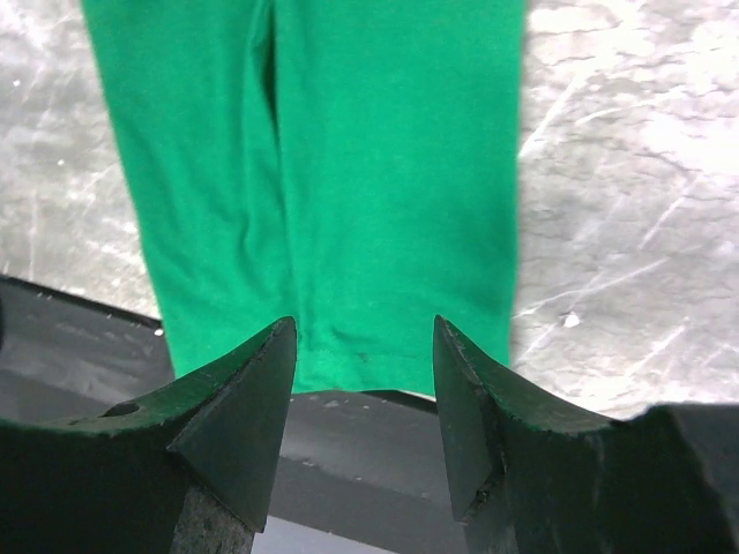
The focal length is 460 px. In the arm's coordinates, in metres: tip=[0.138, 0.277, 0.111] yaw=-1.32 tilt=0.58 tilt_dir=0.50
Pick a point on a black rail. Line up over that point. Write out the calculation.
Black rail: at (69, 335)
Where the gripper would land: (400, 252)
Offset right in the image ≈ -0.212 m
Offset up in the image ≈ -0.062 m
Image right, in the arm's axes = (cos(yaw), sin(yaw)) = (cos(-1.32), sin(-1.32)) = (0.248, -0.969)
Image up, in the arm's axes = (-sin(yaw), cos(yaw)) = (0.969, 0.248)
Move = offset right × image right + offset up × image up = -0.212 × (0.248, -0.969) + (-0.062) × (0.969, 0.248) = (-0.113, 0.190) m
New position = tip + move = (0.138, 0.277) + (-0.113, 0.190) = (0.025, 0.467) m
Length of the move = √((-0.113)² + 0.190²) = 0.221 m
Already lined up (within 0.02 m)? 0.221 ≥ 0.02, so no
